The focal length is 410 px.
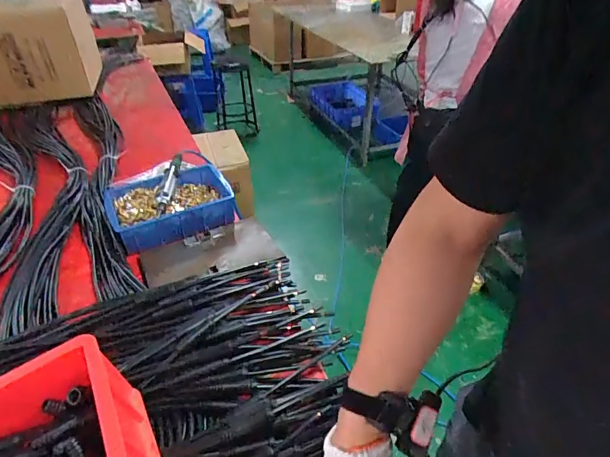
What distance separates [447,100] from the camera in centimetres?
159.7

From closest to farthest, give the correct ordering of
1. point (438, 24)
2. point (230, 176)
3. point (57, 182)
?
point (57, 182) → point (438, 24) → point (230, 176)

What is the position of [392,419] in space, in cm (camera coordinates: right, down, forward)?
(8.8, 19.4, 41.2)

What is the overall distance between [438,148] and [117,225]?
1.26 metres

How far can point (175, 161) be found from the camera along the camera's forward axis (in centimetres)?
114.7

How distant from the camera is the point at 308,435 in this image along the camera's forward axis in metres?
0.57

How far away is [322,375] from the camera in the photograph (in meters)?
0.71

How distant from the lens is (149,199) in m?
1.04

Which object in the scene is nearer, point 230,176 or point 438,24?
point 438,24

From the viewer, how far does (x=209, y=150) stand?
96.82 inches

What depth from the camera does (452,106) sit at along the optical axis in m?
1.62

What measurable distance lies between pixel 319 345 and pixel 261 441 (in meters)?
0.24

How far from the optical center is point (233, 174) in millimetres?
2334

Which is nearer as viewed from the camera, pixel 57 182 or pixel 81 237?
pixel 81 237

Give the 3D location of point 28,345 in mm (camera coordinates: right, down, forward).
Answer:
(-482, 204, 709)

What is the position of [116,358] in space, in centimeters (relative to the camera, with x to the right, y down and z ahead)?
(-32.0, 22.2, 69.1)

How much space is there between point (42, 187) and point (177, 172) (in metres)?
0.45

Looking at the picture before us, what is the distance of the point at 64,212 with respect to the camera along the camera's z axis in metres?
1.04

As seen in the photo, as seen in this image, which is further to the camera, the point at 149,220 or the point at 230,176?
the point at 230,176

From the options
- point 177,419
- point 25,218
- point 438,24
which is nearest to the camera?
point 177,419

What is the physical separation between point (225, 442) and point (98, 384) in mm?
190

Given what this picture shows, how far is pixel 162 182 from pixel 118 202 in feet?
0.40

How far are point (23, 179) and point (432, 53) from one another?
4.819ft
